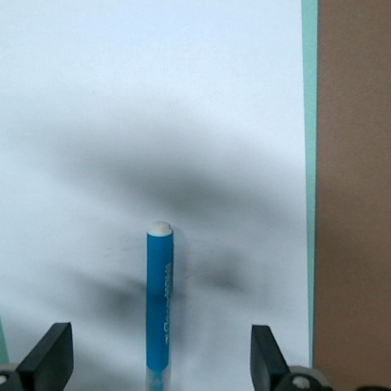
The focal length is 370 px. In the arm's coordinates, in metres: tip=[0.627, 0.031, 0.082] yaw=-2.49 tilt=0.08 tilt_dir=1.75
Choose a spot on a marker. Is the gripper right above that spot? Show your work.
Marker: pixel (158, 299)
Where the gripper would land: (175, 277)
Offset right in the picture: about -0.010 m
Offset up in the picture: about -0.013 m
Picture right, in the arm's axes = (cos(yaw), sin(yaw)) = (cos(-2.49), sin(-2.49)) = (-0.795, -0.606)
Picture up, in the arm's axes = (-sin(yaw), cos(yaw)) = (0.606, -0.795)
Move = offset right * picture right + offset up * picture up = -0.010 * (-0.795, -0.606) + (-0.013) * (0.606, -0.795) = (0.000, 0.016) m
Goal = tip + move = (0.627, 0.031) + (0.000, 0.016) = (0.627, 0.047) m
Distance to move = sqrt(0.000^2 + 0.016^2) = 0.016 m
Lined up (within 0.02 m)? 0.016 < 0.02, so yes
